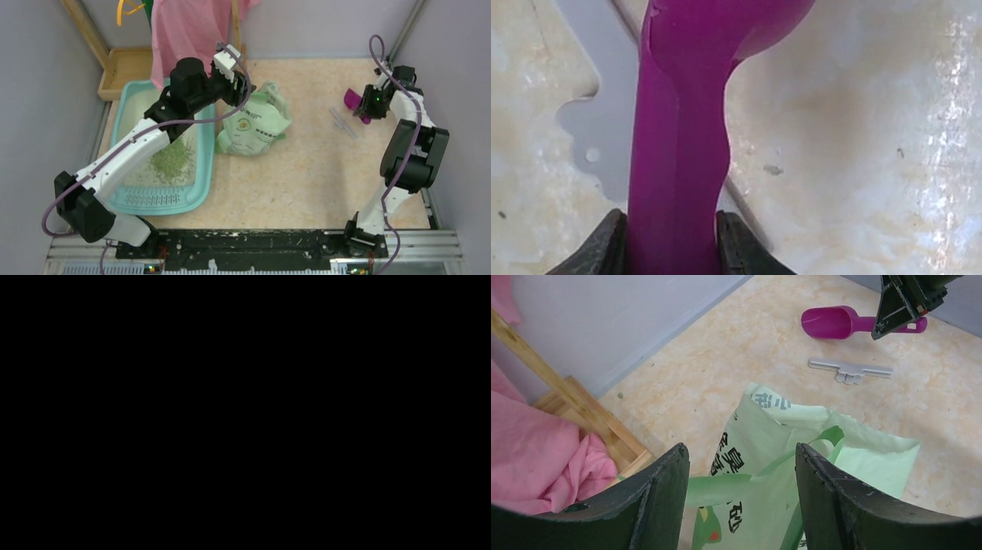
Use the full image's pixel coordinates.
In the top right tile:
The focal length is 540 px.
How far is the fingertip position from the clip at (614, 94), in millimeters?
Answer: Around 80 millimeters.
